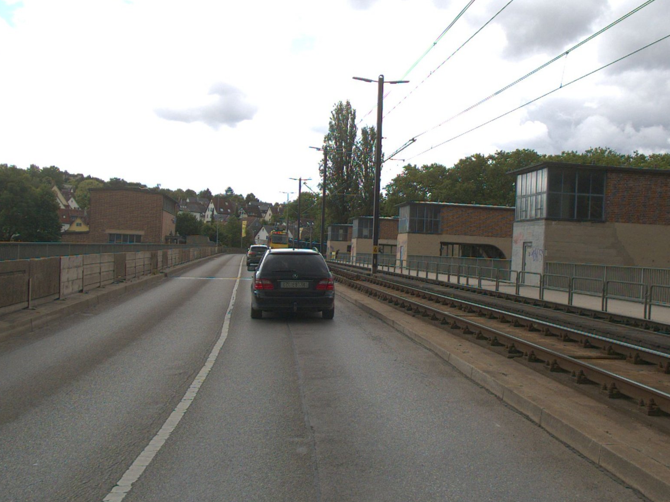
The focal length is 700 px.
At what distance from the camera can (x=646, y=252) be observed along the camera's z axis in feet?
106

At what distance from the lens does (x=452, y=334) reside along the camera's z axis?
40.8 feet

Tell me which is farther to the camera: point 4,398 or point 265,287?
point 265,287

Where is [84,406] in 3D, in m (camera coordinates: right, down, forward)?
(-2.42, 1.43, 6.74)

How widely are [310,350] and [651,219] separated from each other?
26.6 metres

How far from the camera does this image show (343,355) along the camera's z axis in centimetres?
1002

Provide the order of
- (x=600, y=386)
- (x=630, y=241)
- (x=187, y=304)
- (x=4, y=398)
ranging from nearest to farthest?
(x=4, y=398)
(x=600, y=386)
(x=187, y=304)
(x=630, y=241)

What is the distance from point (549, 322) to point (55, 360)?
370 inches

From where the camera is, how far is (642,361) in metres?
9.50

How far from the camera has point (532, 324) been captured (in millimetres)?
13242

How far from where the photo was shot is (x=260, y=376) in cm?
848

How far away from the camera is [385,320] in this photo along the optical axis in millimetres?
14273

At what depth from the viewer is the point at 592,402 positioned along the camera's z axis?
7.08 m

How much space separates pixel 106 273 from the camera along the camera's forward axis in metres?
20.4

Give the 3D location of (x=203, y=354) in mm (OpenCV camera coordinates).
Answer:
(-1860, 1394, 9913)

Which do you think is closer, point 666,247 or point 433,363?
point 433,363

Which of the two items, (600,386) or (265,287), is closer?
(600,386)

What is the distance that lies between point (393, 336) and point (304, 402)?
5256 mm

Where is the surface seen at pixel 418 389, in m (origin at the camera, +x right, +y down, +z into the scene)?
(0.91, 1.46, 7.66)

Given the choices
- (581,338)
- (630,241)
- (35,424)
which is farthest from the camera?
(630,241)

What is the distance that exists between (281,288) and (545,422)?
811cm

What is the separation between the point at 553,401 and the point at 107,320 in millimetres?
9979

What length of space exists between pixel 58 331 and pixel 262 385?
18.6 ft
